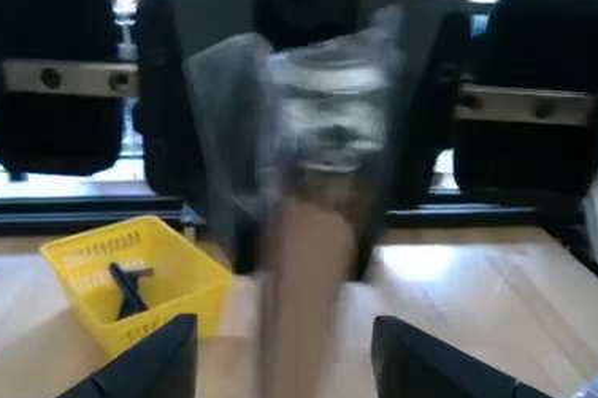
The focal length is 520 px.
Compared with the fingertips, the dark blue razor located at (127, 287) sits off to the side by 110 millimetres to the left.
The along-axis distance from the fingertips to the dark blue razor located at (127, 287) works out to 328 millimetres.
